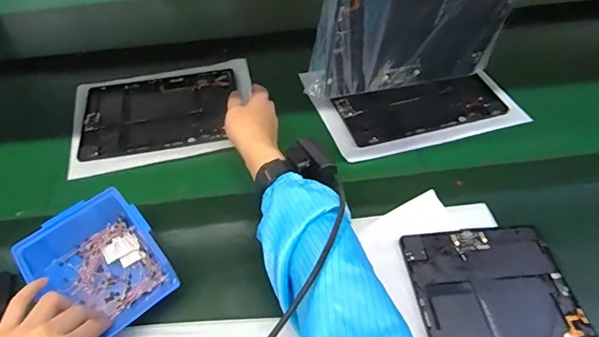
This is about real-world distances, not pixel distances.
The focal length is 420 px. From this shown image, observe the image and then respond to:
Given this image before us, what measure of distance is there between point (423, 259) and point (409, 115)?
0.761 ft

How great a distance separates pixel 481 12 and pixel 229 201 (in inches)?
13.20

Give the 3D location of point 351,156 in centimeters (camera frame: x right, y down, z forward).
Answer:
(6.7, -1.7, 59.0)

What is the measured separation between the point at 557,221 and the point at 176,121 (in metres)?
0.511

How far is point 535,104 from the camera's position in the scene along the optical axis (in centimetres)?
67.0

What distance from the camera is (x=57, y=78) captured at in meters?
0.706

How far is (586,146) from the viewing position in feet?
2.032

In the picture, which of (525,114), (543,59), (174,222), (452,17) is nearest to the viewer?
(452,17)

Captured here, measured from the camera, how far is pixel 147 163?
56.2cm

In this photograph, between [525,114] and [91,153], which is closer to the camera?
[91,153]

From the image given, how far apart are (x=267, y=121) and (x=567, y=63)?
0.844 meters

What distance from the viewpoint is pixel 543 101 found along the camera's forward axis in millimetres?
676

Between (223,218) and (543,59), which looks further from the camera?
(543,59)

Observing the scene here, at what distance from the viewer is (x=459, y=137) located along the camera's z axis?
24.61 inches

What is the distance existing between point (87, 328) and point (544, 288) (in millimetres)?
459

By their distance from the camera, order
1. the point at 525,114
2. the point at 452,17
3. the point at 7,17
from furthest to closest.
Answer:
the point at 7,17, the point at 525,114, the point at 452,17

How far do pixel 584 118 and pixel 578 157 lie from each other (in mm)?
73

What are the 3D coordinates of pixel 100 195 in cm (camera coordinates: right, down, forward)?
(-22.2, 3.1, 44.8)

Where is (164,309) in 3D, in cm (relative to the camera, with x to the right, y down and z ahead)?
(-14.8, 15.4, 45.0)

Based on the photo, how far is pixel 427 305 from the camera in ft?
1.524

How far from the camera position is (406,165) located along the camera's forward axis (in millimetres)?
587

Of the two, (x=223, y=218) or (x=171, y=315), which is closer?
(x=171, y=315)

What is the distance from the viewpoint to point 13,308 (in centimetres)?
34.9
